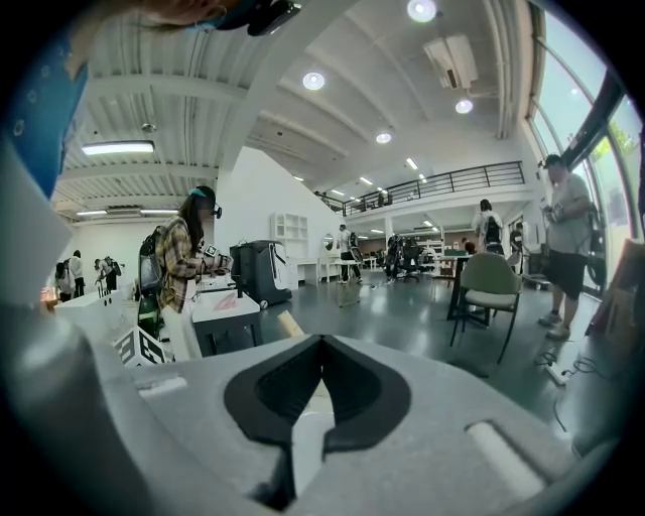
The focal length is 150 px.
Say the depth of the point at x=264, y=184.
About 3.393 m
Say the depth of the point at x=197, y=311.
About 0.737 m
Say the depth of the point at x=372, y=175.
About 7.503 m
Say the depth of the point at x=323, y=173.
About 8.054 m
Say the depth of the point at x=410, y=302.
About 2.254 m
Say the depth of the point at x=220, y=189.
About 2.206 m
